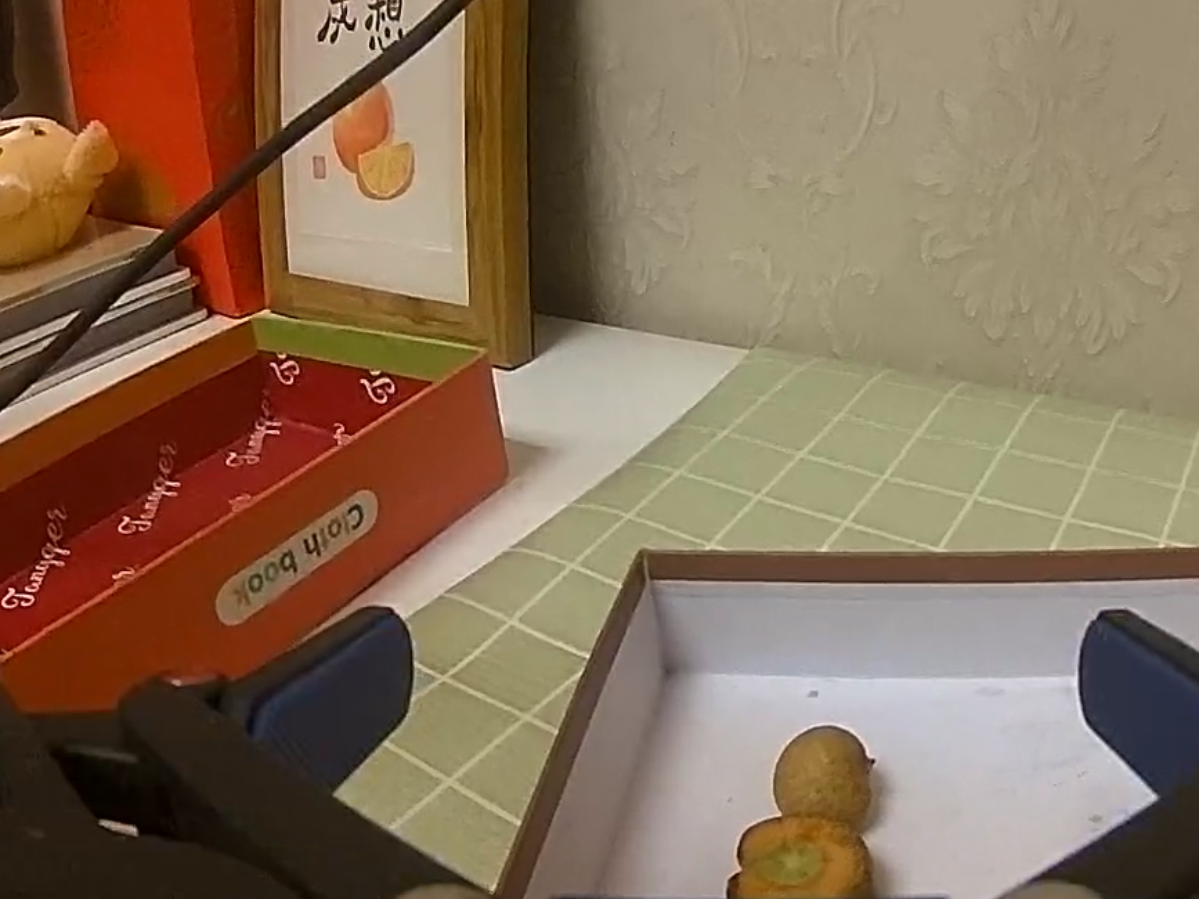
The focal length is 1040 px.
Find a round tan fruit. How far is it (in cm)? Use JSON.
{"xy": [826, 773], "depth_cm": 23.5}
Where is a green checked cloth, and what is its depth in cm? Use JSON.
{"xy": [916, 446], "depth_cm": 42.3}
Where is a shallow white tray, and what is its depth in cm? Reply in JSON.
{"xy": [1054, 598], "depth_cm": 28.2}
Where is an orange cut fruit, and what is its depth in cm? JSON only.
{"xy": [802, 860], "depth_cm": 21.0}
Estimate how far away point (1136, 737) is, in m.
0.117
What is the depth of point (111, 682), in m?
0.258
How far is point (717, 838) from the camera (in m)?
0.248
